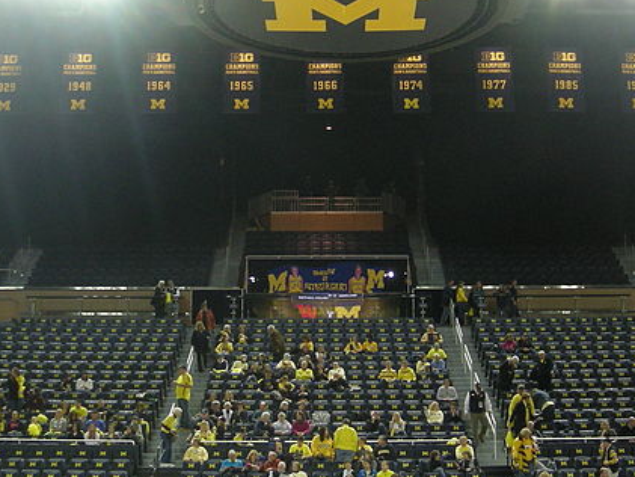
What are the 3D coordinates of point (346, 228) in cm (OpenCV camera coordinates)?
(95, -33, 3554)

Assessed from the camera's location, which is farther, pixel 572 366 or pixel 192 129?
pixel 192 129

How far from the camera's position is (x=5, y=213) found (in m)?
34.7

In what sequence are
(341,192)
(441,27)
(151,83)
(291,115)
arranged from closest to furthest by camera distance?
1. (441,27)
2. (151,83)
3. (291,115)
4. (341,192)

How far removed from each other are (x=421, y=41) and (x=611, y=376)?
563 inches

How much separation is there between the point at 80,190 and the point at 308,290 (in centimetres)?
838

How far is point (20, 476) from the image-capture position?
18912mm

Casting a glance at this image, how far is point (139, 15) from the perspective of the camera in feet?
81.5

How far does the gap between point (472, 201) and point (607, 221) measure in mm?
4391

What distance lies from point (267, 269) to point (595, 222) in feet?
35.4

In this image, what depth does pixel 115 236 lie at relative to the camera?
1377 inches

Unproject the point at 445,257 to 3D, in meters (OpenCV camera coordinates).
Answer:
(3.97, 0.58, 33.21)

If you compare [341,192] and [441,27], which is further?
[341,192]

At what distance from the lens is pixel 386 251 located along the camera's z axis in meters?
33.6

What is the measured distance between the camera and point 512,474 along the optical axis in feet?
65.1

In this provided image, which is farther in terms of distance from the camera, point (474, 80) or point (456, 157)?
point (456, 157)

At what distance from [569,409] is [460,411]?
222cm

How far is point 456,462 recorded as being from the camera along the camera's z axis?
19307mm

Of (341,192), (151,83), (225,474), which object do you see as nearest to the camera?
(225,474)

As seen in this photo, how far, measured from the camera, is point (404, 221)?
116 feet

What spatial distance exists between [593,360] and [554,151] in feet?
37.7

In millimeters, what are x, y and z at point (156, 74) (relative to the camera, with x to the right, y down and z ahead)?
(-3452, -3502, 22818)

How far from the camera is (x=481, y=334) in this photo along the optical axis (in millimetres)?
25557
